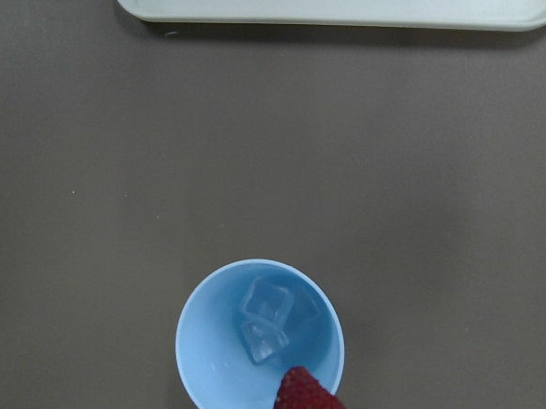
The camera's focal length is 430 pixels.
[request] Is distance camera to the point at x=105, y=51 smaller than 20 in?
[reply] yep
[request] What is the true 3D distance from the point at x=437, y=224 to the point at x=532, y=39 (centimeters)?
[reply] About 12.9 cm, straight-line.
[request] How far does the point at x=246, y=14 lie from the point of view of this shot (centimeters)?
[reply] Around 29.7 cm.
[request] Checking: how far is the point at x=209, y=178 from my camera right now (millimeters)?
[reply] Roughly 291 mm.
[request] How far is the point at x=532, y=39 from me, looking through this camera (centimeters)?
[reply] Close to 26.4 cm.
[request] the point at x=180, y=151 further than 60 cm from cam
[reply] nope
